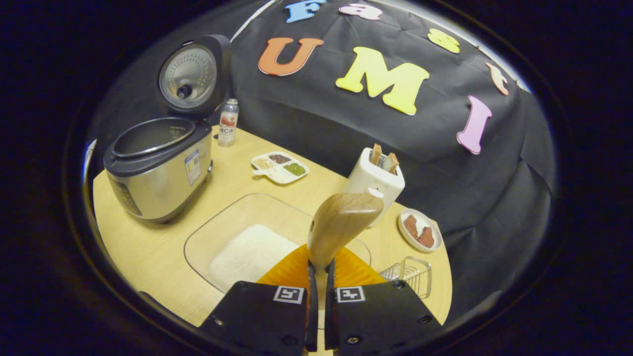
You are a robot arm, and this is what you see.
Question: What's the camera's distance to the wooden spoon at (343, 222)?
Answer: Its depth is about 81 mm.

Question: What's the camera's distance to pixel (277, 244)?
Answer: Its depth is about 269 mm.

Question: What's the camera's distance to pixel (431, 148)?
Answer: Its depth is about 534 mm.

